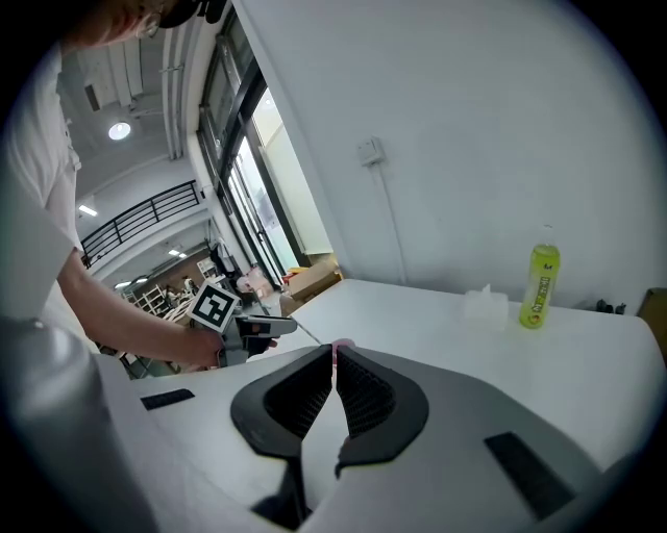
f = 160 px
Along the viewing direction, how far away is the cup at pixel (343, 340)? 33.3 centimeters
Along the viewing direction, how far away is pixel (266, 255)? 231.1 centimeters
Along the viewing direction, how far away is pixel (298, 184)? 121.6 centimeters
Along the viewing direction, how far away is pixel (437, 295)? 43.7 centimeters
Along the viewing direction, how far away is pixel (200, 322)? 19.3 centimeters
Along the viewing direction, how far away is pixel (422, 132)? 34.2 centimeters
